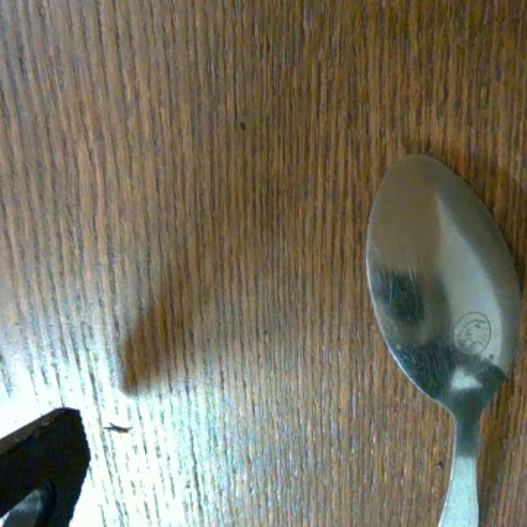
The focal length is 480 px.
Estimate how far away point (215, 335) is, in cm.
9.8
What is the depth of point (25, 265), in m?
0.097
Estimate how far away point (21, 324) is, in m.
0.101
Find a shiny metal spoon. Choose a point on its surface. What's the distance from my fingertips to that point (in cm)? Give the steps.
Where the fingertips would meet: pixel (311, 432), depth ≈ 9.5 cm
Shiny metal spoon: pixel (439, 261), depth ≈ 8.4 cm
Ahead = object depth - fingertip depth = 8.4 - 9.5 = -1.1 cm
Right of the fingertips ≈ 2.3 cm
Down from the fingertips ≈ -3.4 cm
Total distance = √(ahead² + right² + down²) = √((-1.1)² + 2.3² + (-3.4)²) = 4.2 cm
